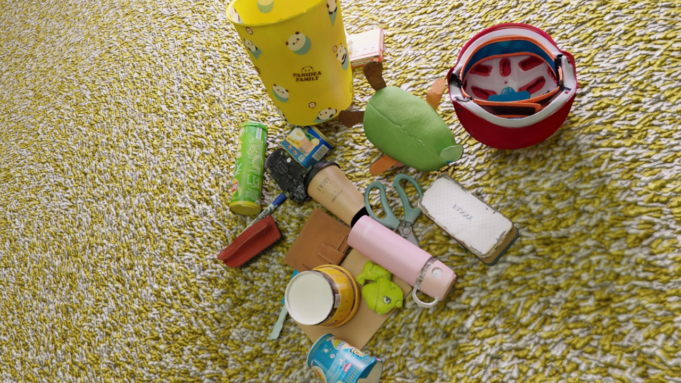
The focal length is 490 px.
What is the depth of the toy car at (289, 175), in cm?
109.3
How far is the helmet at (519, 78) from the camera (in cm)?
87.2
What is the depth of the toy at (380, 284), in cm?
89.9
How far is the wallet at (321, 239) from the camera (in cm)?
98.2
